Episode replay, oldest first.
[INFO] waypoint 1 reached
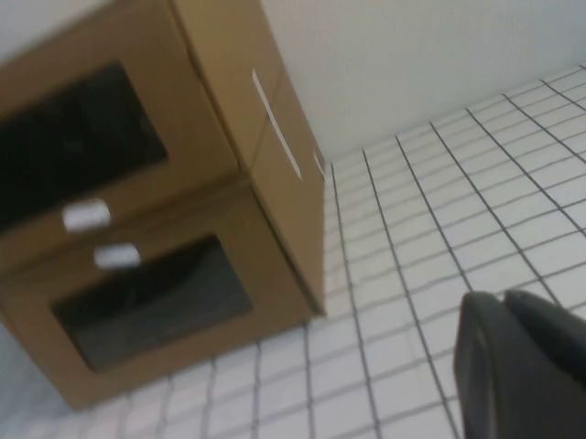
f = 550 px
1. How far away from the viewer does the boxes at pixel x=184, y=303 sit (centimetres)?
That's 48.8 cm.
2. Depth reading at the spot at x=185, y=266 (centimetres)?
46.6 cm.
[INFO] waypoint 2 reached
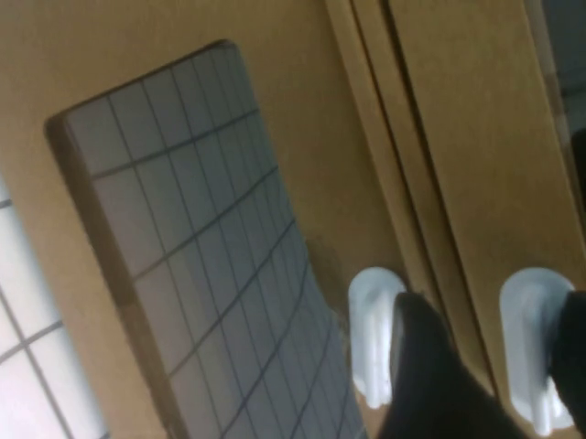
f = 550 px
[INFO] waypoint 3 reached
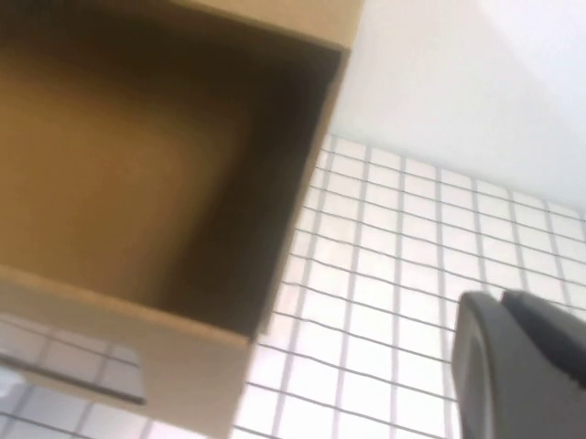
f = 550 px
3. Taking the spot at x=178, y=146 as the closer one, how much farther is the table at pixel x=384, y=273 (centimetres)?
My estimate is 15.3 cm.
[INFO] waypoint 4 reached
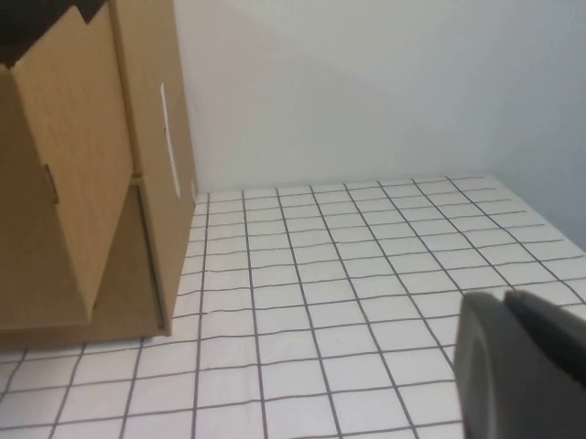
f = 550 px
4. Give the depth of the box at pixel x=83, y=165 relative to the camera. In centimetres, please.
About 28.2 cm from the camera.
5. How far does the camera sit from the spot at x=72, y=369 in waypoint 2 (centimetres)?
The depth is 21.3 cm.
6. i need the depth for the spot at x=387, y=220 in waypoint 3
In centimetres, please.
65.4 cm or so.
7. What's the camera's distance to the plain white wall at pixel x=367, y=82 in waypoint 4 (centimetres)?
It's about 72.3 cm away.
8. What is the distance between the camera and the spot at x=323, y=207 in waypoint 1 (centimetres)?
It's roughly 66.1 cm from the lens.
